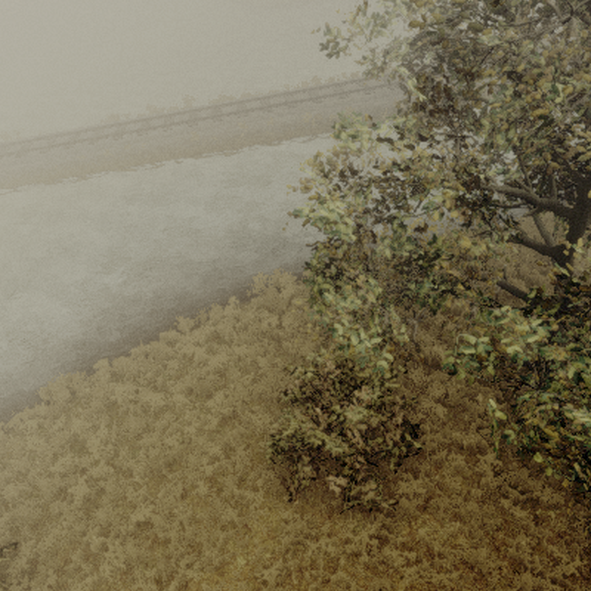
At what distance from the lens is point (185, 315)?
603 inches

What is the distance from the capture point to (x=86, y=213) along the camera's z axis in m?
21.4

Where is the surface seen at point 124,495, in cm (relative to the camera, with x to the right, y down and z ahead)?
(-401, 464, 1093)

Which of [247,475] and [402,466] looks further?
[247,475]

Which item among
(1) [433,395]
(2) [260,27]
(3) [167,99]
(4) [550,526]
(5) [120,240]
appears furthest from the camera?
(2) [260,27]

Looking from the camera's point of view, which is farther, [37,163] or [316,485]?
[37,163]

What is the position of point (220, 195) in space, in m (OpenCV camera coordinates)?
(-3.44, -4.57, 21.10)

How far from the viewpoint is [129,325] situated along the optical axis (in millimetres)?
15260

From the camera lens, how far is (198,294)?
16046mm

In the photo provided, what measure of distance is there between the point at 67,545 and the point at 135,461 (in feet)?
7.13

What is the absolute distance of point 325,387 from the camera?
9162 millimetres

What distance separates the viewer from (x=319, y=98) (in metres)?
26.1

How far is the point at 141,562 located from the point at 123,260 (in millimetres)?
11403

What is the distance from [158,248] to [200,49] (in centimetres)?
3045

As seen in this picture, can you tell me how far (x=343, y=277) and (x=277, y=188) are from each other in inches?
500

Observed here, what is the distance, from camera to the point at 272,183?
21.4 metres

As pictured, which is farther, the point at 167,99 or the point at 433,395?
the point at 167,99

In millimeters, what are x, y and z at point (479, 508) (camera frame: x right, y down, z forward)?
(3697, 4320, 10131)

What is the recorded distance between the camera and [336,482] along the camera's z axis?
968cm

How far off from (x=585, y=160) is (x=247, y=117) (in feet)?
67.2

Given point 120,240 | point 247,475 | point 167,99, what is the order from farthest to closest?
point 167,99 → point 120,240 → point 247,475
